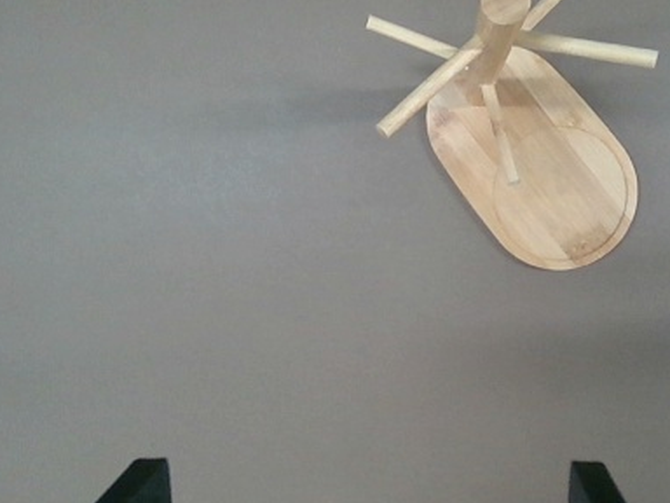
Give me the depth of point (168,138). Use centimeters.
Roughly 64.4 cm from the viewpoint.
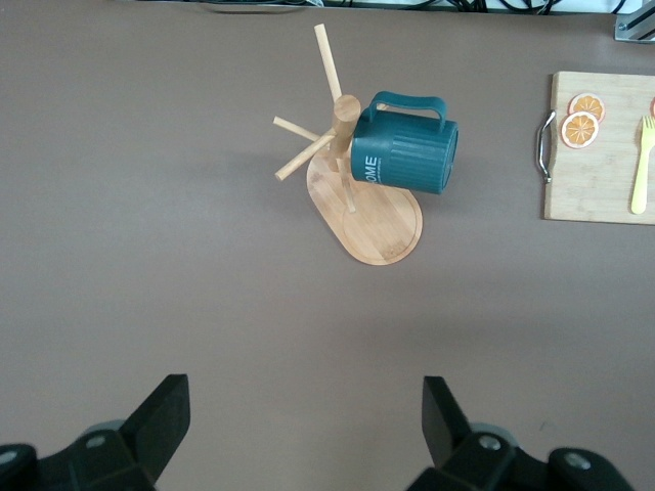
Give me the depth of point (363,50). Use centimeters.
Roughly 63.5 cm from the viewpoint.
